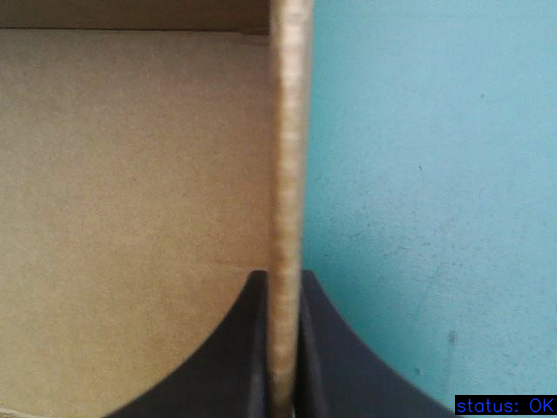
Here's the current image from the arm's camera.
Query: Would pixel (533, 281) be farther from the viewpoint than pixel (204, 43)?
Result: yes
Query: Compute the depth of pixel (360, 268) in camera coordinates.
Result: 38 cm
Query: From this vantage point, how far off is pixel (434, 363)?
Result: 34 cm
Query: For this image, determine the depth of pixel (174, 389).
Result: 7 cm
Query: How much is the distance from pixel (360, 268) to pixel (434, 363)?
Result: 9 cm
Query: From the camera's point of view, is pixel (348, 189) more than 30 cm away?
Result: yes
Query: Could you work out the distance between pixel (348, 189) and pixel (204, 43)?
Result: 25 cm
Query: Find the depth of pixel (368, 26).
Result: 45 cm
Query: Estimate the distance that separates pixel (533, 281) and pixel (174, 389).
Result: 35 cm
